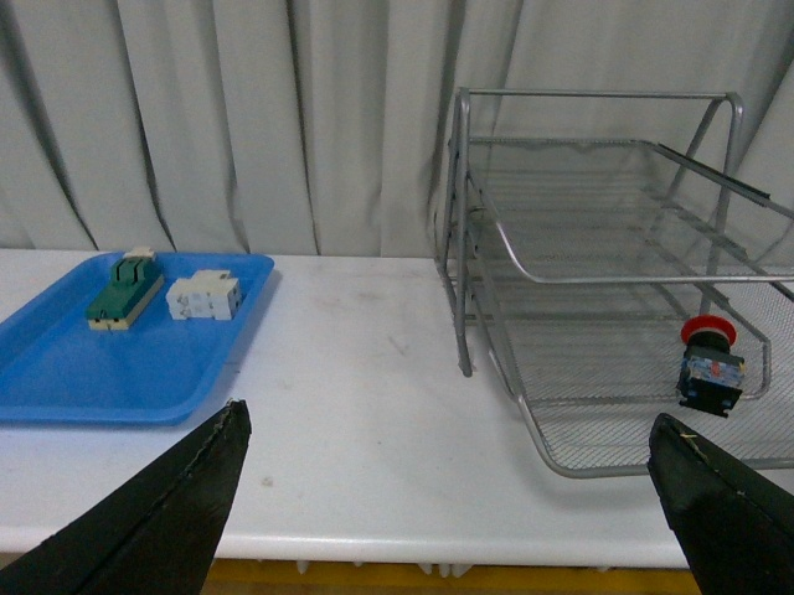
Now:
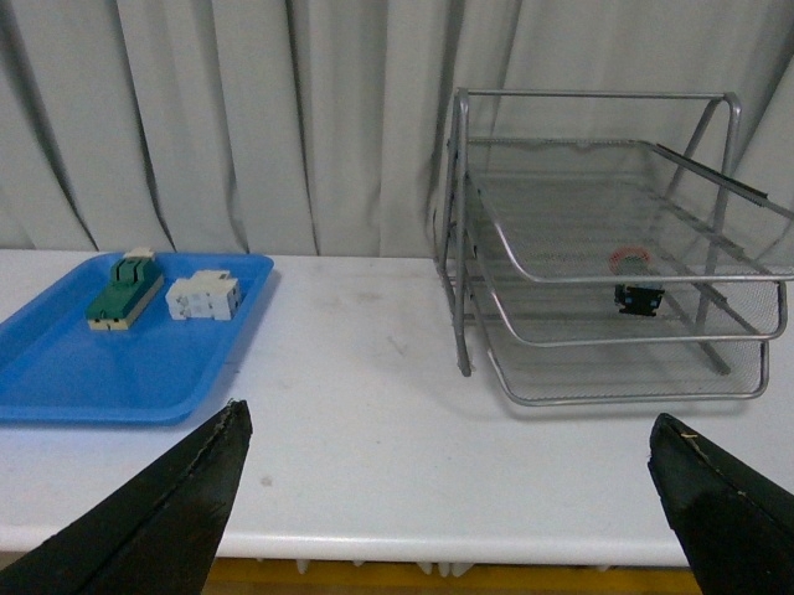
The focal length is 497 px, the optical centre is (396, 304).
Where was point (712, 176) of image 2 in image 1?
[714, 176]
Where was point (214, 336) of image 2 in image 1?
[214, 336]
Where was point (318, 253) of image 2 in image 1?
[318, 253]
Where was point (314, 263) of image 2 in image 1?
[315, 263]
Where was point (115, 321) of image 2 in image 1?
[116, 321]
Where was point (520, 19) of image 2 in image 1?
[522, 18]
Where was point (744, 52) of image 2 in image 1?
[747, 52]
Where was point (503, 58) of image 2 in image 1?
[504, 58]
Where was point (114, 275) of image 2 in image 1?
[114, 275]
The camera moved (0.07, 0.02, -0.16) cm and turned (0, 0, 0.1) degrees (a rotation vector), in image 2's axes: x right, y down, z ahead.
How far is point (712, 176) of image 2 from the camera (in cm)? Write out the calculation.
Same point in image 1: (714, 176)
Lens distortion: small
With the camera's turn undone = (714, 176) rotated by (0, 0, -0.1) degrees = (714, 175)
Shift in x = 714 - 712 = 2 px, too small to triangulate
Depth by eye ≈ 52.1 cm
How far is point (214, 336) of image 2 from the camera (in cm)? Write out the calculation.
Same point in image 1: (214, 336)
Lens distortion: small
With the camera's turn undone = (214, 336) rotated by (0, 0, -0.1) degrees = (214, 336)
Shift in x = 214 - 214 = 0 px, too small to triangulate
Depth by eye ≈ 56.1 cm
